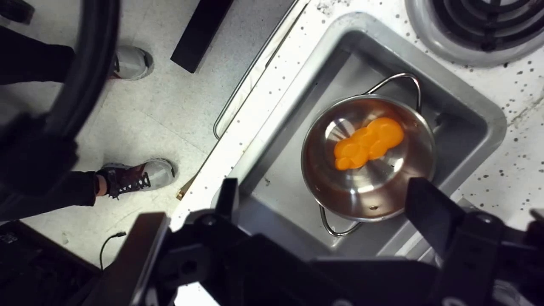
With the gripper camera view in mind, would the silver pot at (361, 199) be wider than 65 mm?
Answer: Yes.
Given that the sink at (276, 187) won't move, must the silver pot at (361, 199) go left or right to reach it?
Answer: left
